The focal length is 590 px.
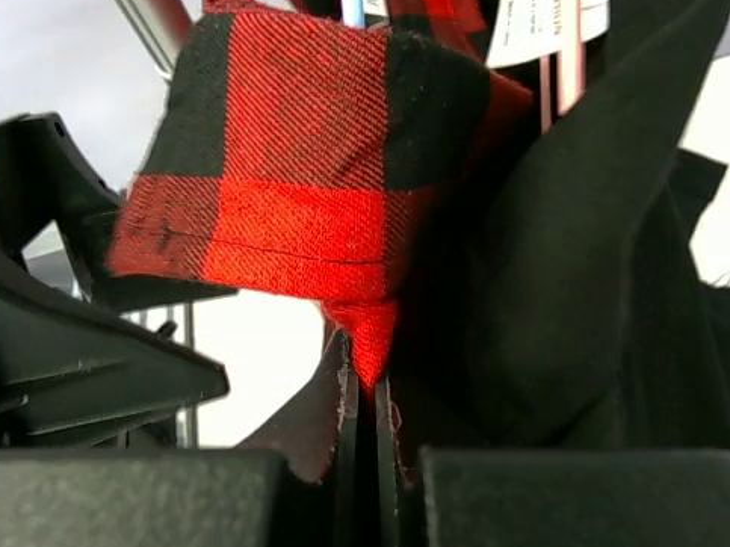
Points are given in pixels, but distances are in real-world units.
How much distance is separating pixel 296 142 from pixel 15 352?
14.9cm

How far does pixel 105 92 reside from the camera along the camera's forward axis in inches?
21.91

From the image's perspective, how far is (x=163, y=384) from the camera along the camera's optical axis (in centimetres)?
21.3

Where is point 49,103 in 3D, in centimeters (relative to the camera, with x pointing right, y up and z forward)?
(-29.9, 16.1, 55.7)

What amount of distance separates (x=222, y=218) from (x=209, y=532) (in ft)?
0.254

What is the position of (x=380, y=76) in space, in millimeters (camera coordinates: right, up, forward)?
(2, 32, 95)

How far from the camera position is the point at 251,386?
1.786ft

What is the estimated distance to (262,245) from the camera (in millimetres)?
101

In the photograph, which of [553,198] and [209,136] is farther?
[553,198]

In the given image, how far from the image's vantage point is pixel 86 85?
546mm

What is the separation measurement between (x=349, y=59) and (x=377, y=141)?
0.014 m

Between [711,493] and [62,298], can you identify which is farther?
[62,298]

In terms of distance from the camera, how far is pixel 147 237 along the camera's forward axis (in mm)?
110

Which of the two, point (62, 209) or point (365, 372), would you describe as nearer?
point (365, 372)

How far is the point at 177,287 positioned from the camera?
30.1 centimetres

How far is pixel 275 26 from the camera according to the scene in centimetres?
9.6

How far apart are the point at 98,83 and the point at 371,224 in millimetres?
538
